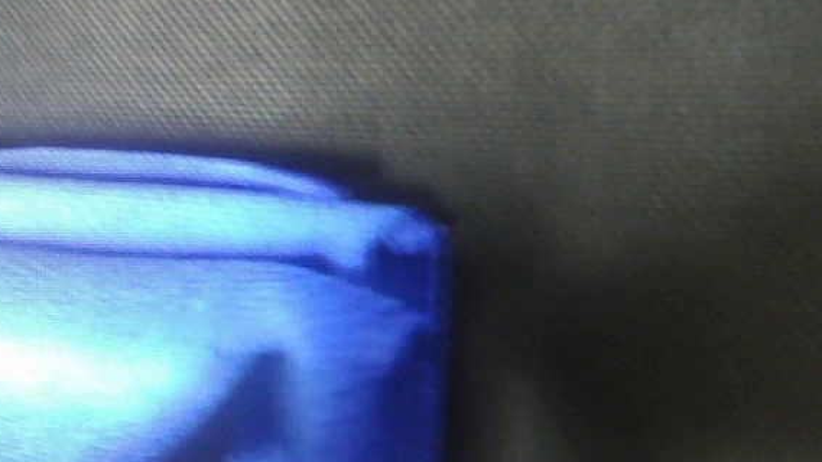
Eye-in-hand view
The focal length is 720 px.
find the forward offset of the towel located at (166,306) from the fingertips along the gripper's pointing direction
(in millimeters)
Still 23 millimeters.

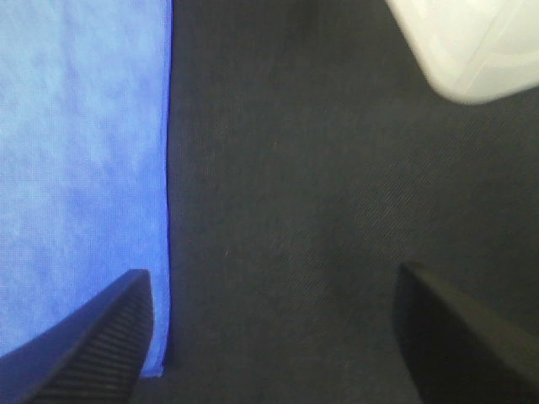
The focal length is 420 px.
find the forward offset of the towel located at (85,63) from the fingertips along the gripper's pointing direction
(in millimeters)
Still 287 millimeters.

